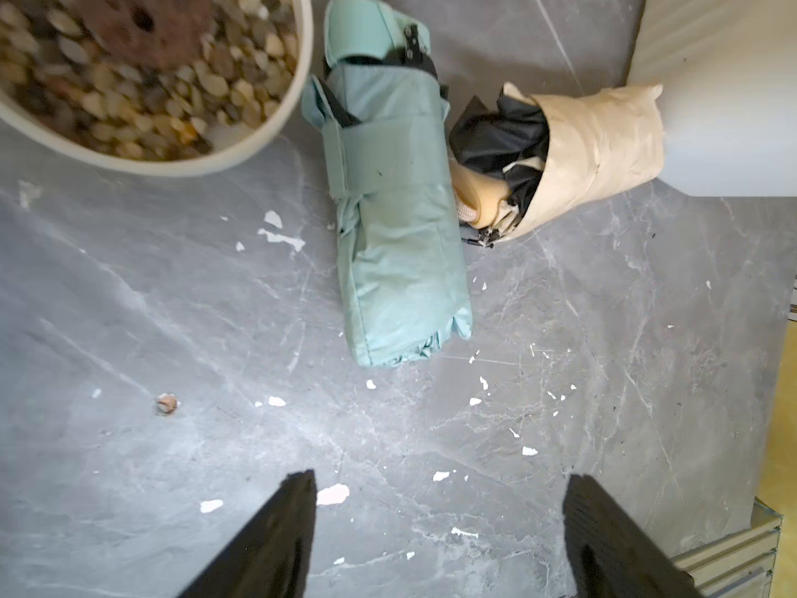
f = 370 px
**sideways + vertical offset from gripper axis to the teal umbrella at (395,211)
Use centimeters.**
Shift 1.9 cm left and 3.8 cm up.

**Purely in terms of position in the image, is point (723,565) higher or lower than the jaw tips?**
In the image, point (723,565) appears lower than the jaw tips.

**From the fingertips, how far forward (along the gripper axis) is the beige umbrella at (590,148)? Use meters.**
0.158 m or so.

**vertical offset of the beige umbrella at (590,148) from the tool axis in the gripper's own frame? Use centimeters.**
It's 5.8 cm up.

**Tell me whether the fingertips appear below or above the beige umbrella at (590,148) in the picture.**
The fingertips appear below the beige umbrella at (590,148) in the picture.

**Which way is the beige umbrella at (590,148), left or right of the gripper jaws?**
Should be right.

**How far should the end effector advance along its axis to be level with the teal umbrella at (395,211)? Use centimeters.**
About 11.1 cm, forward only.

